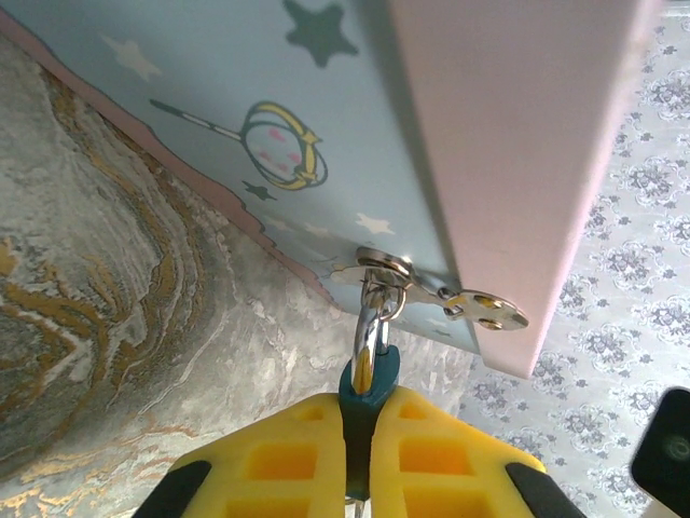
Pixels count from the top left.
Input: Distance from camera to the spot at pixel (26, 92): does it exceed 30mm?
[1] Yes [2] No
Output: 1
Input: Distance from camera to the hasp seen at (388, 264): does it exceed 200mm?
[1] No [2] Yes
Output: 1
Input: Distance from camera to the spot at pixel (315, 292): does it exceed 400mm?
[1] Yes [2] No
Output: 2
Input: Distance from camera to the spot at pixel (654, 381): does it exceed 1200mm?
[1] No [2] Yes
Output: 1
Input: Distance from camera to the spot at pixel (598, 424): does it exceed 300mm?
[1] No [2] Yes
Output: 2
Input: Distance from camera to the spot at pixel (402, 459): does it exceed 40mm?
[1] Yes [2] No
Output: 1
